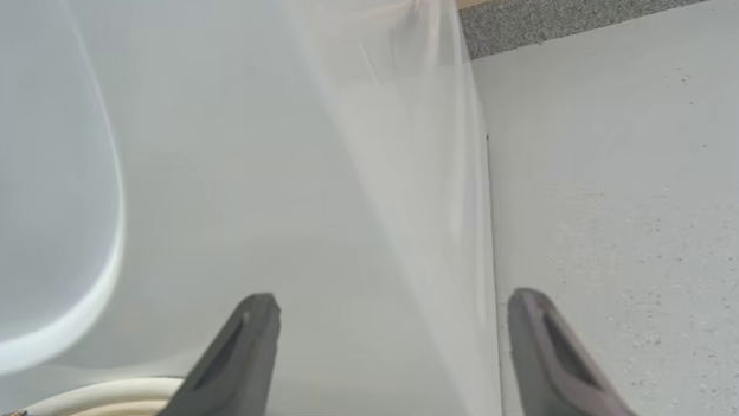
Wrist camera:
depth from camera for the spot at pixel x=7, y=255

around 13 in

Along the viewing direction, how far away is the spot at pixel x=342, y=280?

around 11 in

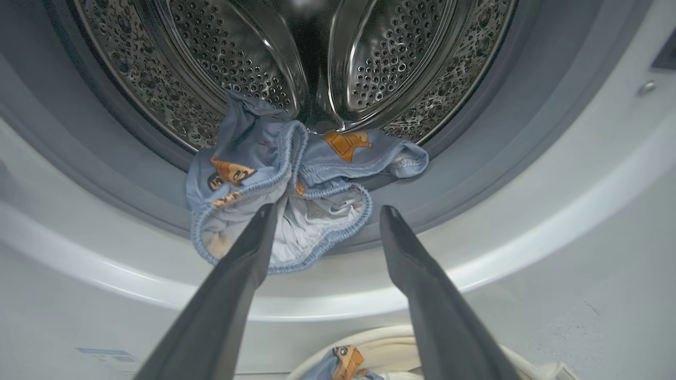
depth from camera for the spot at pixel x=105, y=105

around 7 in

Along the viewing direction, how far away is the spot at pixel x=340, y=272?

around 10 in

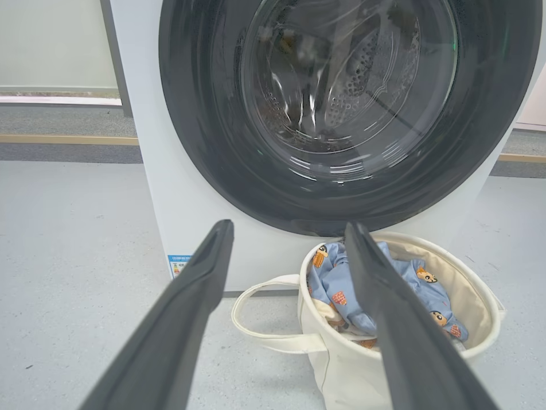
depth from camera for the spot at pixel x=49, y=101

around 51 in

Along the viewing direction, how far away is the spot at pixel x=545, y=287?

around 29 in

